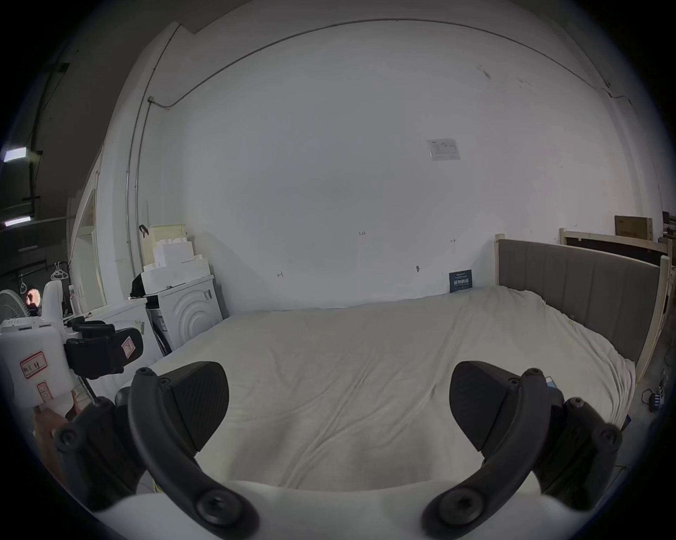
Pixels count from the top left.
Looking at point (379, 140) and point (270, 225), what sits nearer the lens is point (379, 140).
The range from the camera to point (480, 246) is 3.8 feet.
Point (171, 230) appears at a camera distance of 4.1 feet.
